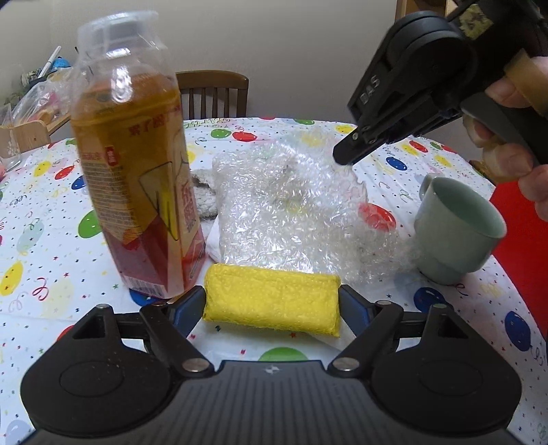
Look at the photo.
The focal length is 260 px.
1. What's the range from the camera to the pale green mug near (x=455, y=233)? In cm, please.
16.2 centimetres.
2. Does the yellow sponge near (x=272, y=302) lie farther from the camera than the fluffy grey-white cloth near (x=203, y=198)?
No.
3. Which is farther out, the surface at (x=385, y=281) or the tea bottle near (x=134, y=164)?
The surface at (x=385, y=281).
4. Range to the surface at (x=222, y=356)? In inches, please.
5.9 inches.
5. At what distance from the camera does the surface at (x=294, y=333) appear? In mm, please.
163 millimetres.
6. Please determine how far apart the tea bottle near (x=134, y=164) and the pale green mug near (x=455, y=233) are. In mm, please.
219 millimetres.
